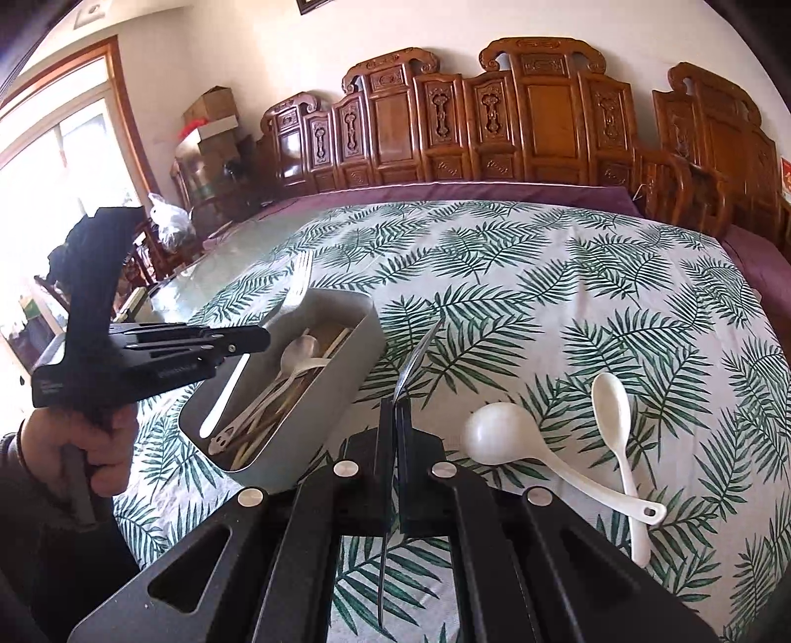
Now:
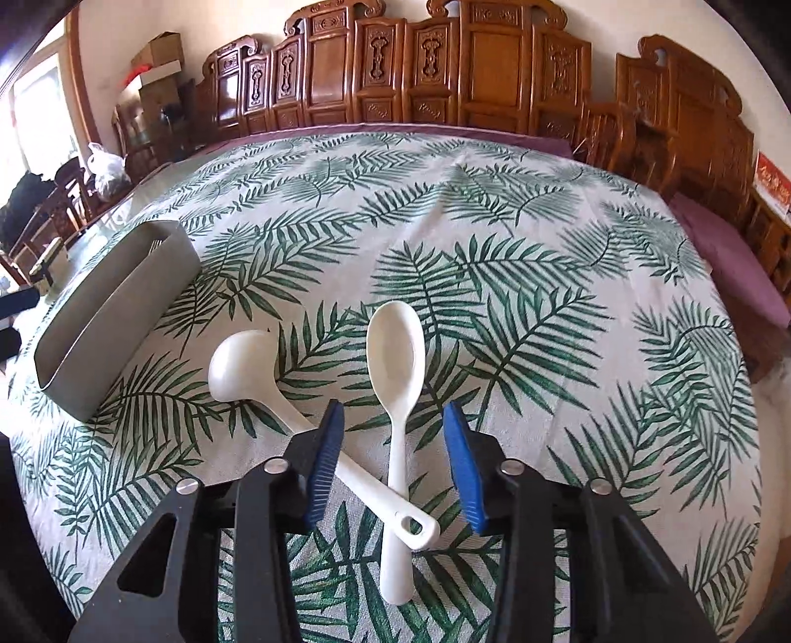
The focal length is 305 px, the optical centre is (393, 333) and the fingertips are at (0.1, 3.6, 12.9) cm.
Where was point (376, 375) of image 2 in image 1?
[602, 427]
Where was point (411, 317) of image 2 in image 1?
[615, 383]
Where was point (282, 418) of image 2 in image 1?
[553, 468]
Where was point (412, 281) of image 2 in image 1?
[593, 353]
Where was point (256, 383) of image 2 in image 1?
[528, 445]
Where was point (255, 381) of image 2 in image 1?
[527, 443]
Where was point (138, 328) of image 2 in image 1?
[341, 402]
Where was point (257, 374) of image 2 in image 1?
[528, 438]
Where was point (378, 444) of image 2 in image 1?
[610, 471]
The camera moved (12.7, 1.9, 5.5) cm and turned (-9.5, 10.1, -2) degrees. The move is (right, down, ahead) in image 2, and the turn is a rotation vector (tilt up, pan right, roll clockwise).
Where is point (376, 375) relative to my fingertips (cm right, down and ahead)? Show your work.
Same point in image 1: (602, 427)
Lens distortion: too large to triangulate
Estimated depth ≈ 15.9 cm
Right of the camera = (x - centre x) * depth / focal length = (376 - 393) * 15.9 / 305 = -0.9 cm
Down from the camera = (y - centre y) * depth / focal length = (375 - 333) * 15.9 / 305 = 2.2 cm
From the fingertips = (right, down, depth) - fingertips = (-0.9, 2.2, 15.9) - (0.1, 3.6, 12.9) = (-1.0, -1.4, 3.0) cm
If I closed now, would that point be between the fingertips? no
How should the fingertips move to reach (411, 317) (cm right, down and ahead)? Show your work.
Same point in image 1: (615, 383)
Lens distortion: too large to triangulate
Estimated depth ≈ 16.8 cm
Right of the camera = (x - centre x) * depth / focal length = (411 - 393) * 16.8 / 305 = 1.0 cm
Down from the camera = (y - centre y) * depth / focal length = (317 - 333) * 16.8 / 305 = -0.9 cm
From the fingertips = (right, down, depth) - fingertips = (1.0, -0.9, 16.8) - (0.1, 3.6, 12.9) = (0.9, -4.5, 3.9) cm
If I closed now, would that point be between the fingertips? no
